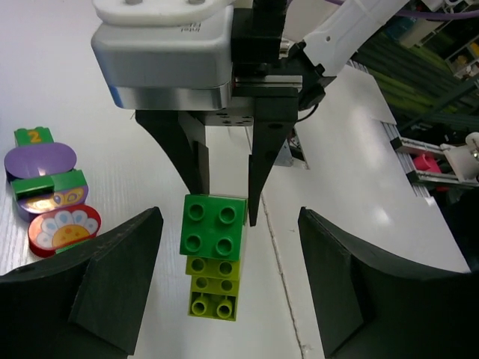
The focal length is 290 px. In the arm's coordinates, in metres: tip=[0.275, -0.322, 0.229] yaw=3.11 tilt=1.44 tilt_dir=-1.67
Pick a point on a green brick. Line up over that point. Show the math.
Green brick: pixel (213, 220)
Spot straight below the gripper: (228, 216)
Gap right in the image ≈ -0.005 m
Gap up in the image ≈ 0.000 m
Image right, in the arm's axes = (cos(yaw), sin(yaw)) = (cos(3.11), sin(3.11)) = (-1.000, 0.032)
Image up, in the arm's axes = (-sin(yaw), cos(yaw)) = (-0.032, -1.000)
Move = gap right * image right + gap up * image up = -0.005 * (-1.000, 0.032) + 0.000 * (-0.032, -1.000) = (0.005, 0.000) m
Target = tip + move = (0.275, -0.322) + (0.005, 0.000) = (0.280, -0.322) m
Length of the move = sqrt(0.005^2 + 0.000^2) = 0.005 m
Already lined up (within 0.02 m)? 0.005 < 0.02, so yes
